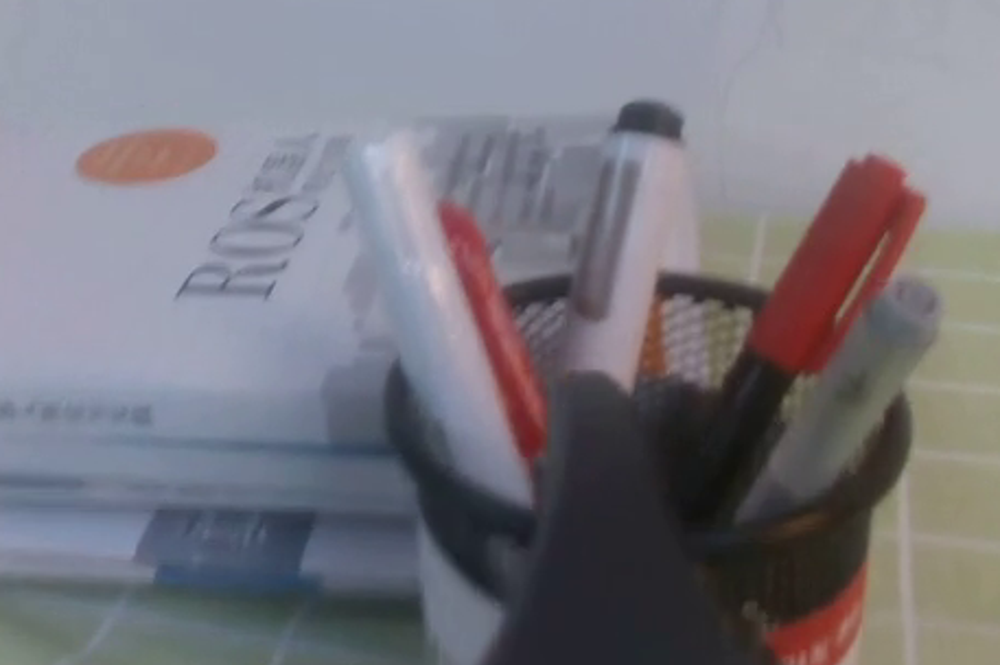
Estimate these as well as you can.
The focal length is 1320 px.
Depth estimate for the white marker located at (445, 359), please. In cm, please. 23.9 centimetres
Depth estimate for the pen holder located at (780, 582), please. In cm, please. 21.5 centimetres
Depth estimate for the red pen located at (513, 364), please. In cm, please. 24.7 centimetres
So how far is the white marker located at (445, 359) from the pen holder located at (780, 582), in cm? 6.6 centimetres
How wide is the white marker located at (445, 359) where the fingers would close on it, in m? 0.014 metres
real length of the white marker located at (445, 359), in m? 0.065 metres
